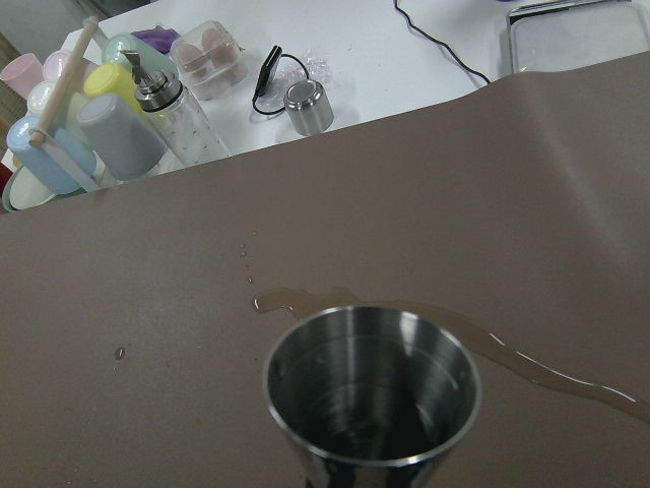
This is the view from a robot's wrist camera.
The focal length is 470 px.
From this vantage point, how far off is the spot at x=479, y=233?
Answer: Approximately 36 cm.
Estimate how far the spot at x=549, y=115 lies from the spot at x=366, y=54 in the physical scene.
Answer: Approximately 38 cm.
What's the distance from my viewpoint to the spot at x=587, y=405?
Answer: Approximately 28 cm.
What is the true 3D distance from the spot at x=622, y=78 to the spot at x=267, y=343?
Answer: Approximately 37 cm.
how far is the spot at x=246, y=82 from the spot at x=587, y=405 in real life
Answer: Approximately 66 cm.
